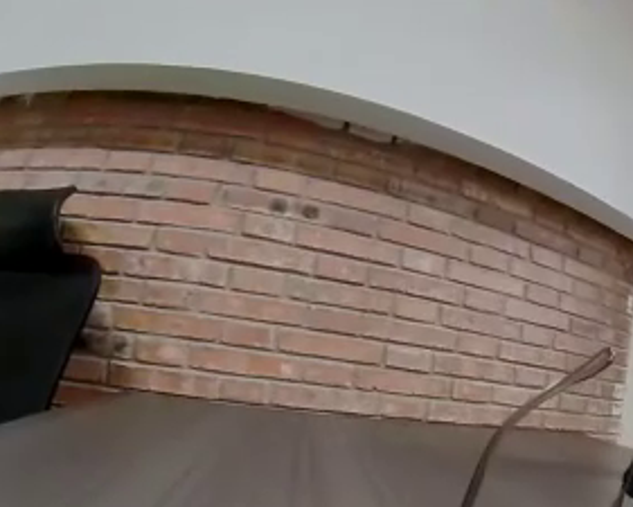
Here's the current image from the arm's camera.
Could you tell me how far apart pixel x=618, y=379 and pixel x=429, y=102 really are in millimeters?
approx. 1012 millimetres

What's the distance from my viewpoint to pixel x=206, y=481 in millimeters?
approx. 291 millimetres

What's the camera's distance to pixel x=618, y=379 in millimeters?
approx. 756 millimetres

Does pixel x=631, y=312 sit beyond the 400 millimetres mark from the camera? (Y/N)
Y

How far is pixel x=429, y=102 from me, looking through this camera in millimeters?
approx. 783 millimetres

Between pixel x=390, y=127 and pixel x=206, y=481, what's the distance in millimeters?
approx. 799 millimetres

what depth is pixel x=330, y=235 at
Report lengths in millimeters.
approx. 829 millimetres

